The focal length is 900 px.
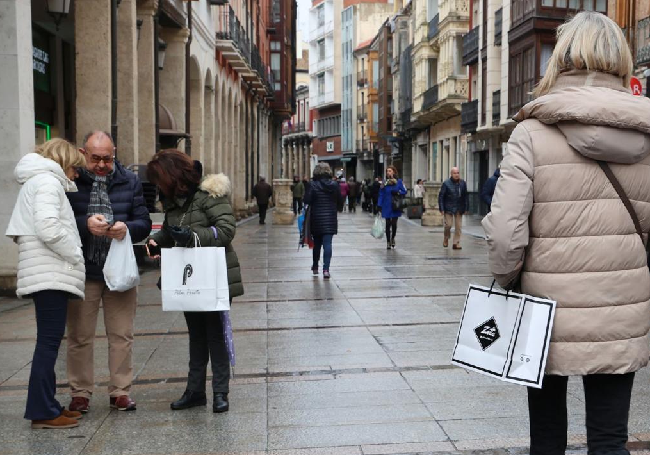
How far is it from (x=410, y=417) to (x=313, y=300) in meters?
5.70

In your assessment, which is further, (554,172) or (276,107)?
(276,107)

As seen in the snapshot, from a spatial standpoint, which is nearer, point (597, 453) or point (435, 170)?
point (597, 453)

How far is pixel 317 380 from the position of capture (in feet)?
22.2

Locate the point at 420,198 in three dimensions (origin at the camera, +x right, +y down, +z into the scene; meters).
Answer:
(4.20, -1.25, 39.63)

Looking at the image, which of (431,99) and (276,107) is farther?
(276,107)

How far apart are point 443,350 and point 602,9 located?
27.6 metres

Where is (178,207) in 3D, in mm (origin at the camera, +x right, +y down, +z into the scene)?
(-971, -130, 6006)

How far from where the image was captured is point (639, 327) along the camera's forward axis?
10.6 feet

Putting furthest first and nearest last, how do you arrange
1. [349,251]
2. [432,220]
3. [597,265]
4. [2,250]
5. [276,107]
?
1. [276,107]
2. [432,220]
3. [349,251]
4. [2,250]
5. [597,265]

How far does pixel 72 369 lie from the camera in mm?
6010

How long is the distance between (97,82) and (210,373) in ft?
32.0

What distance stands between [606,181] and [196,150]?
2498cm

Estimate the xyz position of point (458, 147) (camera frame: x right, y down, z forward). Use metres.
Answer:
(6.85, -4.08, 46.10)

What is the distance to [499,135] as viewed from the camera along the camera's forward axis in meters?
38.0

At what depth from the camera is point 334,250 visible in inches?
774

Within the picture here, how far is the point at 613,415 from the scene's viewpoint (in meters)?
3.17

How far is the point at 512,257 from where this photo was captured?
10.4ft

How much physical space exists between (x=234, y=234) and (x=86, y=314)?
3.81 ft

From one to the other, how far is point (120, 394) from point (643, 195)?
3.93 meters

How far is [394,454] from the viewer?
493 centimetres

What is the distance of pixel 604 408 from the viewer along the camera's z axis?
3190 mm

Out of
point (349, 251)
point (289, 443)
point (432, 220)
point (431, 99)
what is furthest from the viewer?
point (431, 99)
